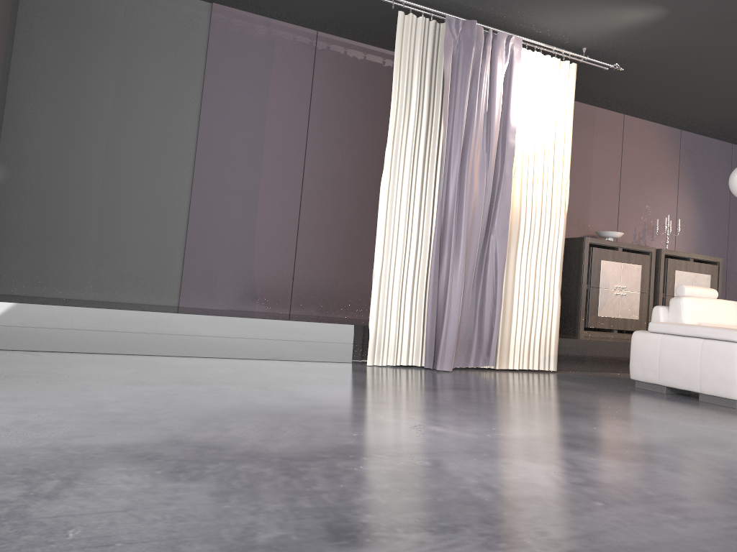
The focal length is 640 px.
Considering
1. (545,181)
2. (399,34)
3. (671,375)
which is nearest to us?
(671,375)

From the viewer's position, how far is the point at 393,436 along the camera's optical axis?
8.30 ft

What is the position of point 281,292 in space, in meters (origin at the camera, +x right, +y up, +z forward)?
(-0.80, -0.44, 5.84)

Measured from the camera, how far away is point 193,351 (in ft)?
14.8

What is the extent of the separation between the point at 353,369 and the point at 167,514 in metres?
3.13

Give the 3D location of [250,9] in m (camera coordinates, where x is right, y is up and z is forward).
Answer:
(-1.06, 2.11, 5.73)

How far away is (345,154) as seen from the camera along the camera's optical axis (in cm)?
616

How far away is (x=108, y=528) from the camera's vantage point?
1379mm

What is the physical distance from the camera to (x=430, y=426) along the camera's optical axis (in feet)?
9.17

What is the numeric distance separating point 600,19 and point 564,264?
2802 millimetres

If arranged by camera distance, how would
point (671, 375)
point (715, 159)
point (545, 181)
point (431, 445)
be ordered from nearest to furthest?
point (431, 445)
point (671, 375)
point (545, 181)
point (715, 159)

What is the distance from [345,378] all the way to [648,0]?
12.1ft

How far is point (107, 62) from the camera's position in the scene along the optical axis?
528cm

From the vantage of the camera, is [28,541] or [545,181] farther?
[545,181]

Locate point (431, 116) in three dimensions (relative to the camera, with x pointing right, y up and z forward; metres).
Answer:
(0.52, 1.06, 5.24)

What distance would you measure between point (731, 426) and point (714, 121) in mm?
5328

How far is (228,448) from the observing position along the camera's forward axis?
213 centimetres

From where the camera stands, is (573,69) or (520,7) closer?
(520,7)

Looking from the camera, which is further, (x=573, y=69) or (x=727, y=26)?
(x=573, y=69)

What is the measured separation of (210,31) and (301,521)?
4.99 metres

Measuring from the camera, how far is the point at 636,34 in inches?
218

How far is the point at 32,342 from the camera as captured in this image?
13.4ft

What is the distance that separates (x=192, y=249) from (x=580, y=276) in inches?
161
